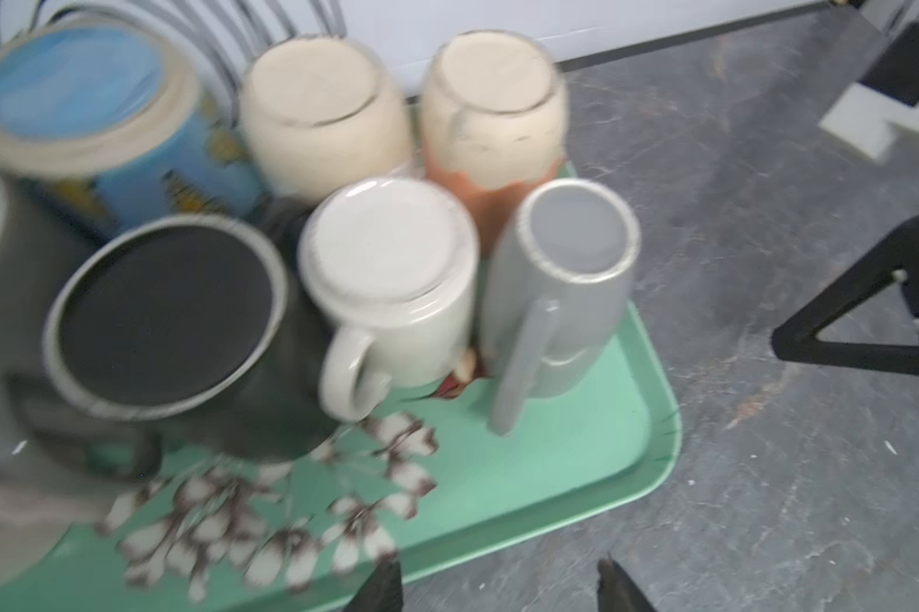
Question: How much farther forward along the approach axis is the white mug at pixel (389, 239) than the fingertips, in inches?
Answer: 4.8 inches

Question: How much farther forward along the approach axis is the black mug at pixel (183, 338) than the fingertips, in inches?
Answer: 2.6 inches

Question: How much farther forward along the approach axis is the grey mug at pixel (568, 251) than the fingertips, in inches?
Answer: 4.0 inches

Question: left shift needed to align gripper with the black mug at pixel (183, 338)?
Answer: Yes

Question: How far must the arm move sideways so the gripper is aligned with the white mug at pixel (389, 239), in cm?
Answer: Left: 5.1 centimeters

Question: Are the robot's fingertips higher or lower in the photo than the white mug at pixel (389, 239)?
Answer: Lower

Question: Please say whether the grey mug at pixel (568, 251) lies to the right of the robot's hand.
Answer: Yes

